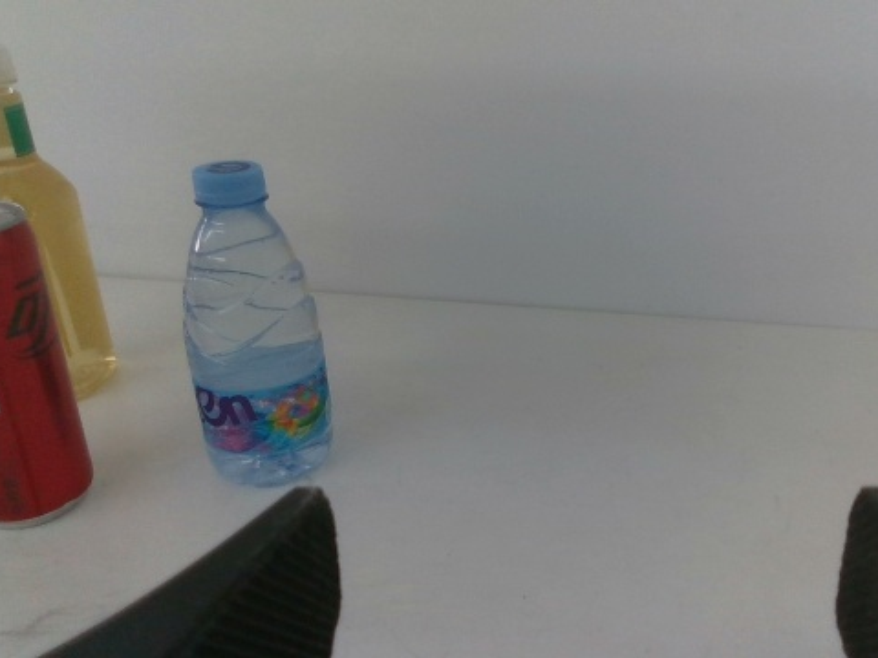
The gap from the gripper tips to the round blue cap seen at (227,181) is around 0.32 m.
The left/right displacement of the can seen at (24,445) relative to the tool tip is 0.25 m left.
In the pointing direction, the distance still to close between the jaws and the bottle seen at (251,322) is 0.28 m.
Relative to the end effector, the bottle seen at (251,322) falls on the left.
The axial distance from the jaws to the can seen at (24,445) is 0.25 m.
